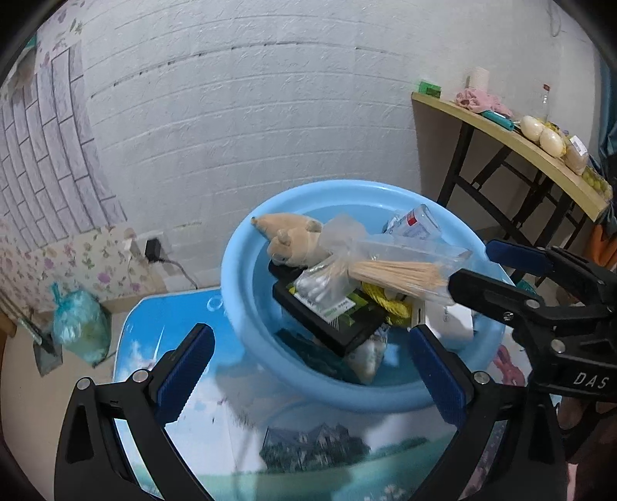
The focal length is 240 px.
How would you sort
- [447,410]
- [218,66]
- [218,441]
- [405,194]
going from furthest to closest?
[218,66], [405,194], [218,441], [447,410]

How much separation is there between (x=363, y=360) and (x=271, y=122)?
0.56 metres

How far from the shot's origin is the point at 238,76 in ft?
1.33

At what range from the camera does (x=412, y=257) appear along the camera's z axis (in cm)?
16.6

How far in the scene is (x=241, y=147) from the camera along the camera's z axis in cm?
54.3

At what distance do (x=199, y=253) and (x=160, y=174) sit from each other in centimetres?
30.8

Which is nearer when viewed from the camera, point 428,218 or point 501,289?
point 501,289

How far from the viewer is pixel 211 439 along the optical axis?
154 millimetres

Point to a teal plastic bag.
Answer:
(77, 328)

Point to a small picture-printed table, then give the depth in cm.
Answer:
[309,432], 16.7 cm

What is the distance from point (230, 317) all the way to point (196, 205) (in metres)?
0.58

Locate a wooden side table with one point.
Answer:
(513, 143)

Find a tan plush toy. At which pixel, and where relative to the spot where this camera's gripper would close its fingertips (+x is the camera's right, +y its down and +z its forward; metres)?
(293, 239), offset (-0.014, -0.050, 0.068)

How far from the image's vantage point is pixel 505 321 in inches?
2.95

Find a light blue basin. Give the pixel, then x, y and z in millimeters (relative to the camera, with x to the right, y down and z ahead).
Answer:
[247, 247], at (-56, -9, 207)

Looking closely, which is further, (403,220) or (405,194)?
(405,194)

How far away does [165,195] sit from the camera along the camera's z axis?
22.07 inches

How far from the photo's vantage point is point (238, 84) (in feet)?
1.38

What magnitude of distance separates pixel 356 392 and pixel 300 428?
101mm

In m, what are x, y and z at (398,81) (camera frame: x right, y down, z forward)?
(0.245, -0.490, 0.491)

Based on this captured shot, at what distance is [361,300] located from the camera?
0.19 metres

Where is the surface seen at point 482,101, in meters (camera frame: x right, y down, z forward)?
(0.459, -0.415, 0.399)

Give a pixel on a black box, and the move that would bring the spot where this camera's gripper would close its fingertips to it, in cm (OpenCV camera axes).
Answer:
[339,320], offset (2.3, 1.2, 4.1)
